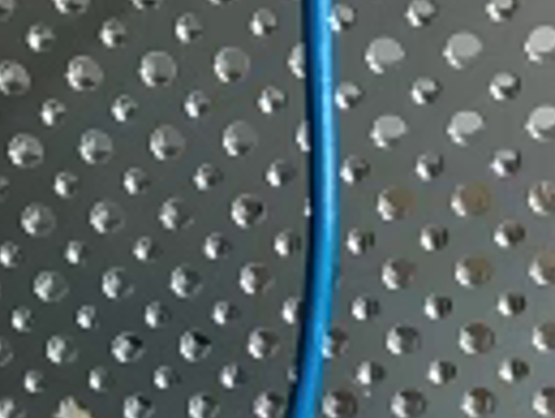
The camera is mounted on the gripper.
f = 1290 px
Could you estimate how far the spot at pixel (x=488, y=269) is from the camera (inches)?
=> About 13.8 in.
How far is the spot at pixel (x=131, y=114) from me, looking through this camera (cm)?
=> About 35.2 cm.
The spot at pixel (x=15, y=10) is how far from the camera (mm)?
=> About 345 mm.
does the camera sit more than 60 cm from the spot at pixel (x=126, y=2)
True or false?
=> False.
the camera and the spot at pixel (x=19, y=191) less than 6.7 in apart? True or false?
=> False.
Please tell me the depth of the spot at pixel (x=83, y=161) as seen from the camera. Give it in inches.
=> About 14.0 in.
